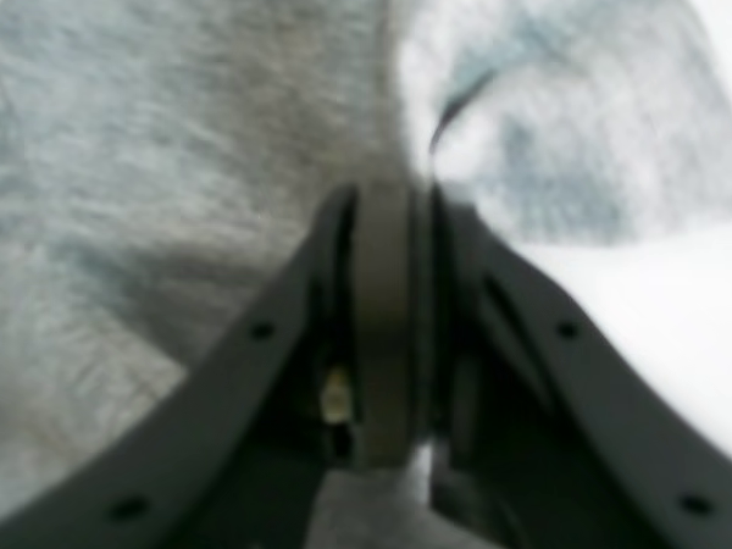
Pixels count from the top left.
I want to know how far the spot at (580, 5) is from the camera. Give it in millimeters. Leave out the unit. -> 105
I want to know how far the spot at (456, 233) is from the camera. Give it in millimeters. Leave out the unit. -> 96
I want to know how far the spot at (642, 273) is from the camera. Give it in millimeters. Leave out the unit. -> 97
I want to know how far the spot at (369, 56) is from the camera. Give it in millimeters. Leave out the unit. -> 116
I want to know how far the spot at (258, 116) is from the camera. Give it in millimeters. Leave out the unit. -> 124
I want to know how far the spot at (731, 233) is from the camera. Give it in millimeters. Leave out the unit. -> 96
